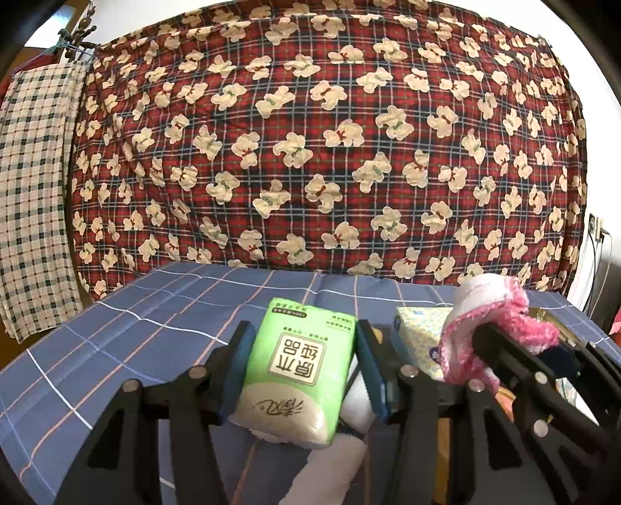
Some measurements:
- measured depth of the green tissue pack at pixel 299,365 (cm): 9.7
- spatial distance the red plaid bear-print quilt at pixel 330,136 to the blue checked cloth at pixel 136,330 (cm): 45.8
- the blue checked cloth at pixel 136,330 depth (cm): 26.0
- line length the patterned tissue box at pixel 419,330 to the green tissue pack at pixel 299,365 (cm): 17.5
